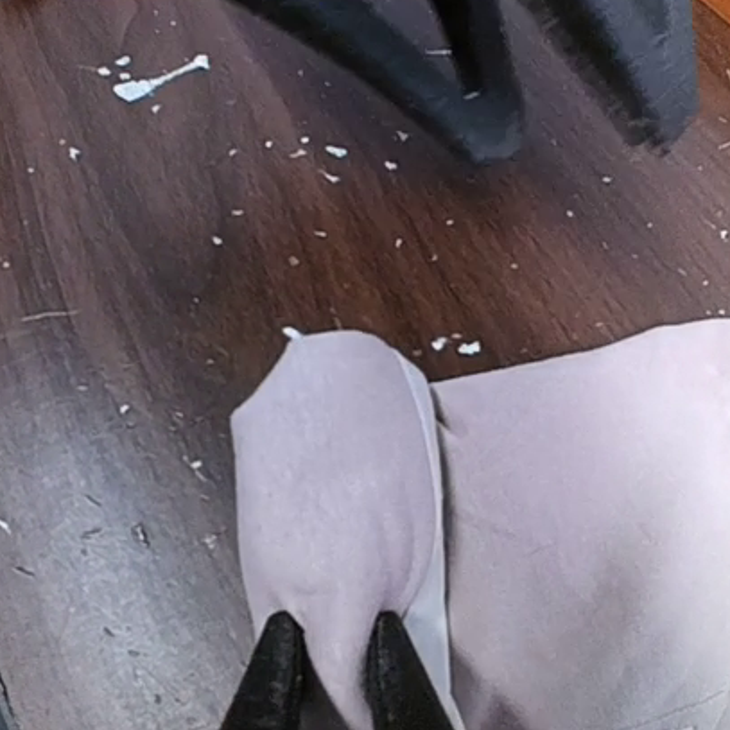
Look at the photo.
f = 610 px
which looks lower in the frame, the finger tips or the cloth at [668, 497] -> the finger tips
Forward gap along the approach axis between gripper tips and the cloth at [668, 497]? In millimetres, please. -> 14
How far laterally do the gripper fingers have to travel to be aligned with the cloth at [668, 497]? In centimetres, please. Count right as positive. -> +6.2
